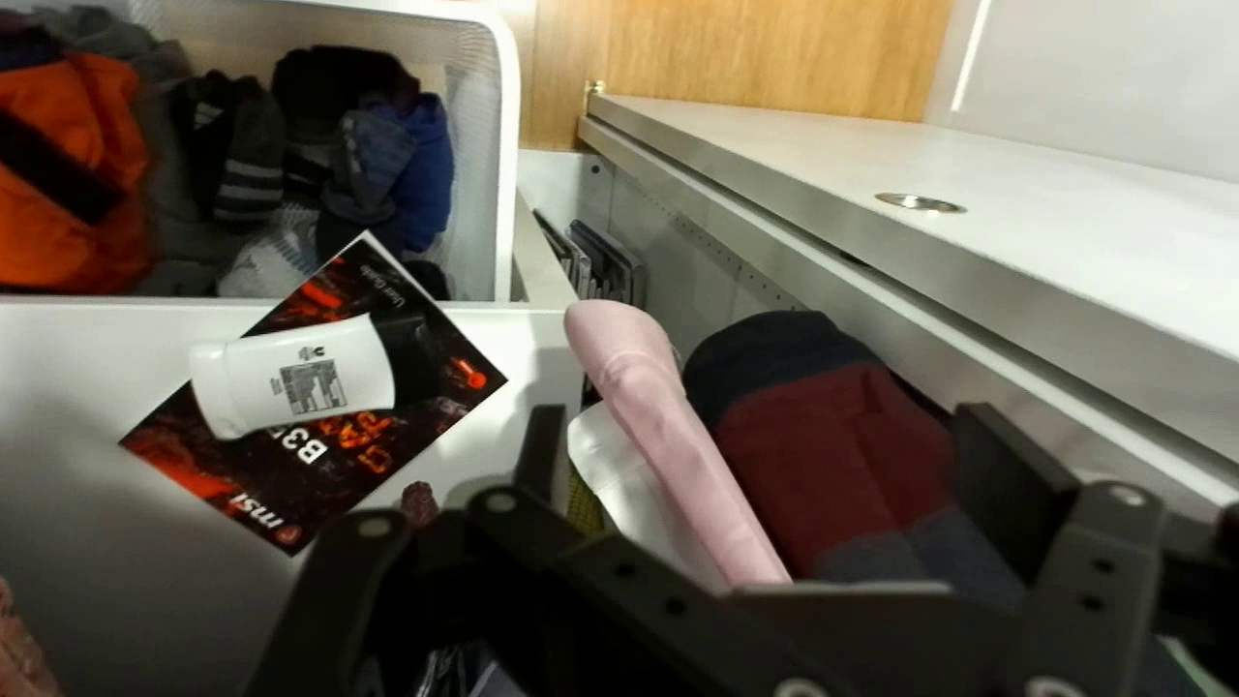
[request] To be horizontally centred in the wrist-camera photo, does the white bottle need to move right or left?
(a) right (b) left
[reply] (a)
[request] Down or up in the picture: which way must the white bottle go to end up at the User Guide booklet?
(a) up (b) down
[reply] (b)
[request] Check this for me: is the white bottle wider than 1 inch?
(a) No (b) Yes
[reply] (b)
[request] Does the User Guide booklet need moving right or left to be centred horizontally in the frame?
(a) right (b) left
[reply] (a)
